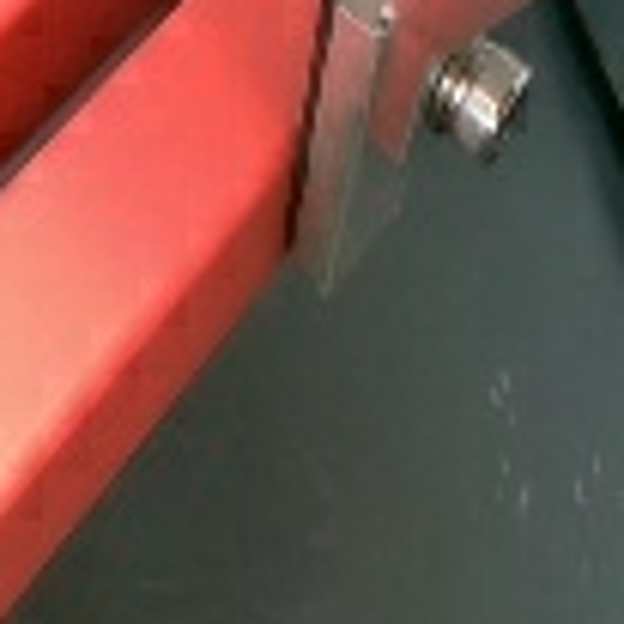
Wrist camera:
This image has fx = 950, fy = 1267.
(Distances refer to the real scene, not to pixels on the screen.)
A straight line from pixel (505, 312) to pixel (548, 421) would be 24 mm long.
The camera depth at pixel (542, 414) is 244 mm.
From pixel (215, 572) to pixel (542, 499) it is 77 mm.
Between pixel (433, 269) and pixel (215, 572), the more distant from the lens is pixel (433, 269).
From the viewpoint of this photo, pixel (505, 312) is 256 mm away.
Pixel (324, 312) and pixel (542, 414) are 55 mm apart.
